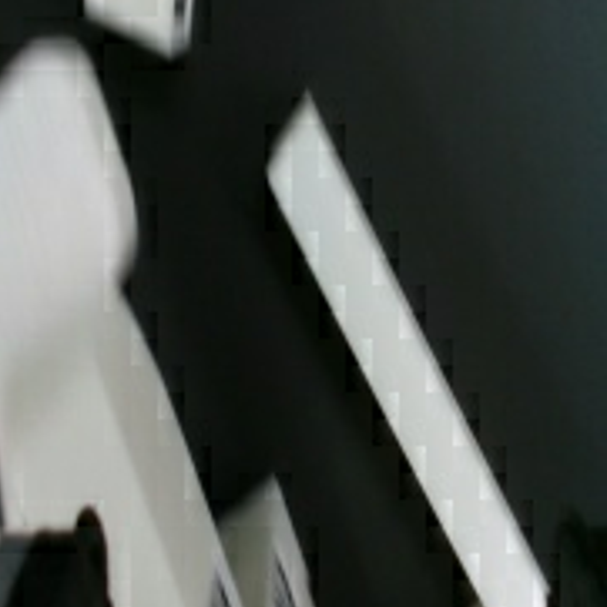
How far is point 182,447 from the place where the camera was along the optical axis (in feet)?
0.545

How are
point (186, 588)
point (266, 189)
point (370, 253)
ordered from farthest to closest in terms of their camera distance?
point (266, 189), point (370, 253), point (186, 588)

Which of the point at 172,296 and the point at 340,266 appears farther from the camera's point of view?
the point at 172,296

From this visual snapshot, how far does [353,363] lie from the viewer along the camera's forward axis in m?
0.236

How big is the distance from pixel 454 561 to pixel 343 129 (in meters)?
0.126

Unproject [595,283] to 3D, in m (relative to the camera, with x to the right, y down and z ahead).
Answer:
(0.125, -0.005, 0.229)

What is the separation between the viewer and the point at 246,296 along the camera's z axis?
0.759 ft

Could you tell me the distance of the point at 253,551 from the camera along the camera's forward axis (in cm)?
22.3

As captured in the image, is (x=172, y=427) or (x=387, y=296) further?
(x=387, y=296)

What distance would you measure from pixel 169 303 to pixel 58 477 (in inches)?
3.85

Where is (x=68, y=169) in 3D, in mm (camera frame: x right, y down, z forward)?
(-60, -19, 135)

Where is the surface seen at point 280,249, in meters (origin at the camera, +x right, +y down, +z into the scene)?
(-0.010, -0.013, 0.227)

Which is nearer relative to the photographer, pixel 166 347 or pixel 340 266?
pixel 340 266

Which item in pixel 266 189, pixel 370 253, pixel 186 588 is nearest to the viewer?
pixel 186 588

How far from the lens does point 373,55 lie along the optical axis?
21.3cm

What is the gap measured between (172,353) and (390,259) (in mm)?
99

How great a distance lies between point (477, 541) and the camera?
217mm

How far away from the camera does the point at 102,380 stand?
135 mm

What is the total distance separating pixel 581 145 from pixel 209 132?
0.504 ft

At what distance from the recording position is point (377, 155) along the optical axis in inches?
8.66

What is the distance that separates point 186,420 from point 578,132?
0.181 meters

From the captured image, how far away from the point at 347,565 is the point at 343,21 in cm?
14.0

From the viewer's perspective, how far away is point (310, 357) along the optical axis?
0.772ft
